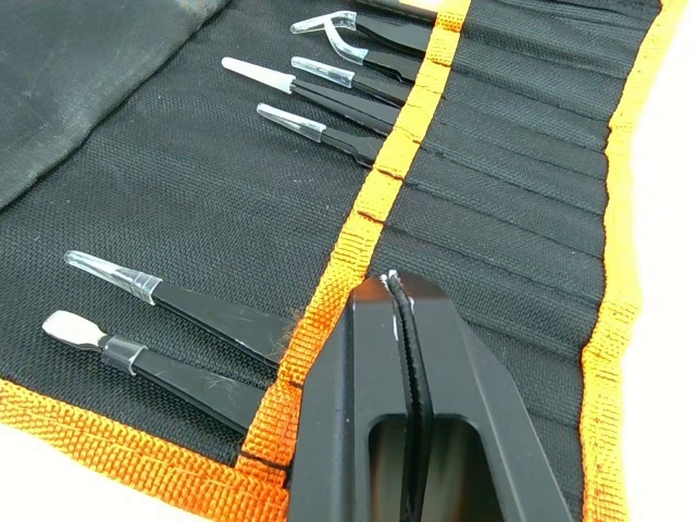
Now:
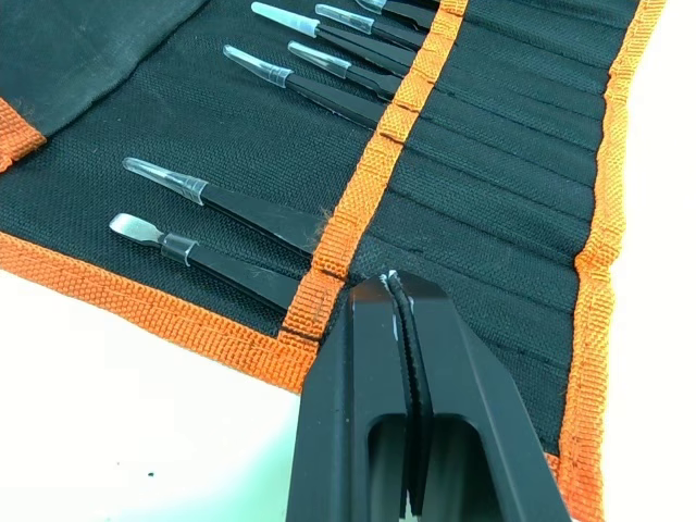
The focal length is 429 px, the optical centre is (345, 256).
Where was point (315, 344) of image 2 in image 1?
[282, 473]
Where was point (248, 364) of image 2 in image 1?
[199, 503]
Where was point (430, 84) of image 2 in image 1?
[415, 143]
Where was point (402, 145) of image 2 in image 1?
[383, 224]
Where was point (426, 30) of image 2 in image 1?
[411, 83]
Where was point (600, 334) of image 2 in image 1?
[613, 453]
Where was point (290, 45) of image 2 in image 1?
[260, 107]
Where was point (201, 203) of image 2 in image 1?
[152, 303]
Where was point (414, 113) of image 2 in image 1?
[398, 180]
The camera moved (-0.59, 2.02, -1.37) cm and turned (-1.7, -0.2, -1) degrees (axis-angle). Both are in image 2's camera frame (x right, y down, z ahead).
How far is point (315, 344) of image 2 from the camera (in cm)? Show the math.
Same point in image 1: (282, 473)
Lens distortion: small
Without the rotation = (282, 473) rotated by (1.7, 0.2, 1) degrees = (281, 456)
Disparity in y = 456 − 344 = 112 px
Pixels from centre = 456 − 256 = 200 px
Depth = (focal length × move down − pixels from centre × move ahead) ÷ disparity = (429 × 2.02 − 200 × (-1.37)) ÷ 112 = (866.58 − (-274)) ÷ 112 = 1140.58 ÷ 112 = 10.2 cm
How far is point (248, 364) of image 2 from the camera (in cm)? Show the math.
Same point in image 1: (199, 503)
Lens distortion: small
Without the rotation = (199, 503) rotated by (1.7, 0.2, 1) degrees = (199, 484)
Disparity in y = 484 − 364 = 120 px
Pixels from centre = 484 − 256 = 228 px
Depth = (focal length × move down − pixels from centre × move ahead) ÷ disparity = (429 × 2.02 − 228 × (-1.37)) ÷ 120 = (866.58 − (-312.36)) ÷ 120 = 1178.94 ÷ 120 = 9.8 cm
